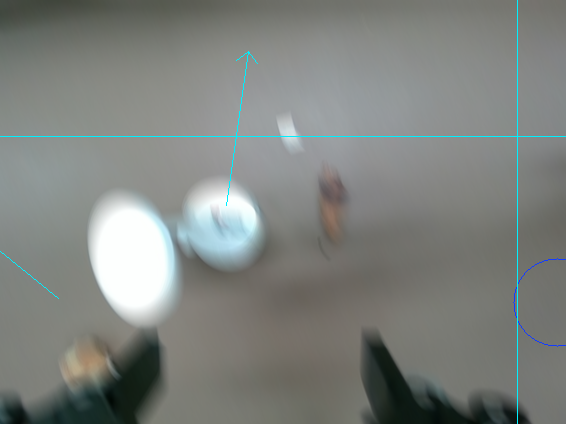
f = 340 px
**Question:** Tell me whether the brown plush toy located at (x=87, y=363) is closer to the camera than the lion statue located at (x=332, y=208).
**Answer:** no

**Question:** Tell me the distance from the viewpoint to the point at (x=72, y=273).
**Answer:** about 60.7 cm

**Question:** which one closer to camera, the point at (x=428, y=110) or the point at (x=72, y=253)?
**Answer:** the point at (x=428, y=110)

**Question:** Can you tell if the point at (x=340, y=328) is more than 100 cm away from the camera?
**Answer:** no

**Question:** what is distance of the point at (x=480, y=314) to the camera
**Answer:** about 54.7 cm

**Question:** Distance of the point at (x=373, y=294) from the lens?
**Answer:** about 55.9 cm

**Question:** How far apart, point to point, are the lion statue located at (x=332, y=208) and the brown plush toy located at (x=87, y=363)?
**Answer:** about 50.9 cm

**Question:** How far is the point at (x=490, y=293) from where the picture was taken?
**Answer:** about 54.1 cm

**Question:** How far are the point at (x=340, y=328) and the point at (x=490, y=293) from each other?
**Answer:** about 24.5 cm

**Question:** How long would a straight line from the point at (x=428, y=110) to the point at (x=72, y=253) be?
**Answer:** about 63.9 cm

